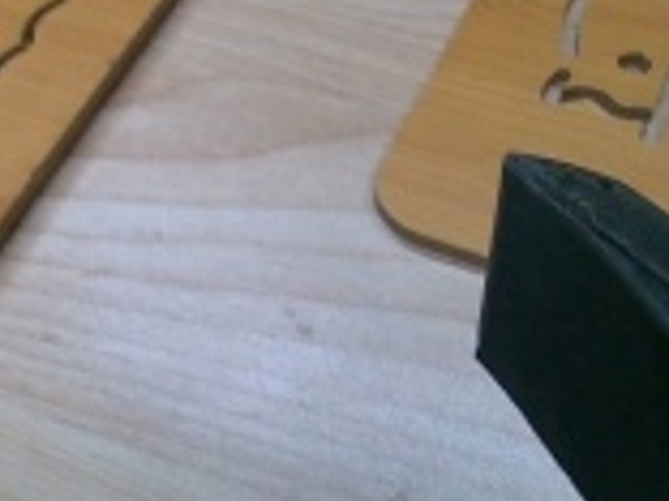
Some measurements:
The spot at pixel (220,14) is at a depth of 22 centimeters.
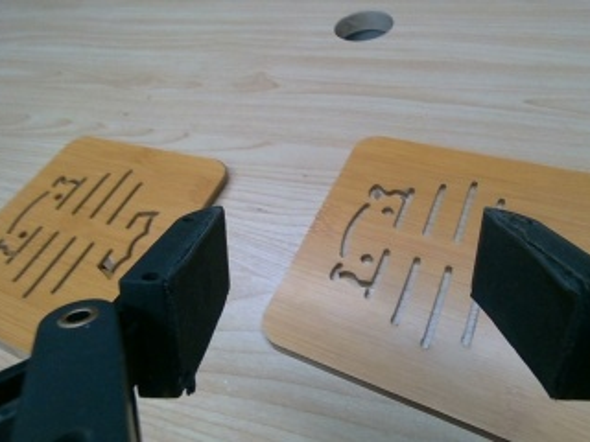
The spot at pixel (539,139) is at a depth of 22 centimeters.
